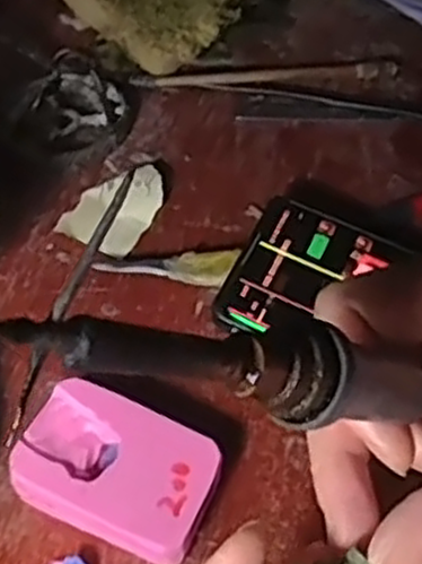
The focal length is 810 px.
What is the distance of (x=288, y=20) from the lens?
496 mm

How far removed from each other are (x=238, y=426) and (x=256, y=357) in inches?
7.46

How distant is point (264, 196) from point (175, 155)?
0.179 feet

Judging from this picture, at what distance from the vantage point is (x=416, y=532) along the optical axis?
0.679 ft

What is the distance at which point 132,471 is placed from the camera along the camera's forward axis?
0.313 m

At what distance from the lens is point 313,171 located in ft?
1.388

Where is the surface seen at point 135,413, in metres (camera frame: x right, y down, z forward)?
(-0.029, 0.049, 0.322)

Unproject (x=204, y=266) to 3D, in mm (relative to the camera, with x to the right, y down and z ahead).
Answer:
(-3, -8, 377)

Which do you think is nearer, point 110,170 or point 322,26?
point 110,170

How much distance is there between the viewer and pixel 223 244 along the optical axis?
39.3 centimetres

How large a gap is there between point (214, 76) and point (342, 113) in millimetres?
76

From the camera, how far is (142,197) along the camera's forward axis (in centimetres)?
40.3

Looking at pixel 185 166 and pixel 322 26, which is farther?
pixel 322 26

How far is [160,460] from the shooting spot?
315 mm

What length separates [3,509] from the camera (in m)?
0.324

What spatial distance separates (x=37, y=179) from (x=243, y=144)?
0.110 meters

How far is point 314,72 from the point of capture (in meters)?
0.460

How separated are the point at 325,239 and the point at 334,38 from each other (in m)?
0.179

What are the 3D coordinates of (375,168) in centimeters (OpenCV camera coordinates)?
(8.7, -6.0, 42.7)

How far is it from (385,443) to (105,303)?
18.8 cm
